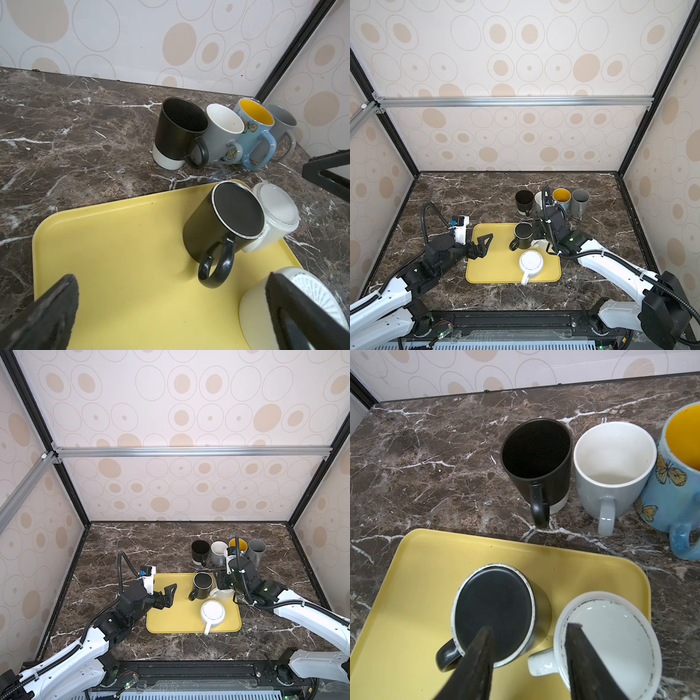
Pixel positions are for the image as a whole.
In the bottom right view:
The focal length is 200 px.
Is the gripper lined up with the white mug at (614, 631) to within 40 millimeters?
nope
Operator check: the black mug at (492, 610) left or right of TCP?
Left, that's it.
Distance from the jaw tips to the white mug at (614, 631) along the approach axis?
About 4 centimeters.
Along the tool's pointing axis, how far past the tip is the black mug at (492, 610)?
Around 6 centimeters forward.
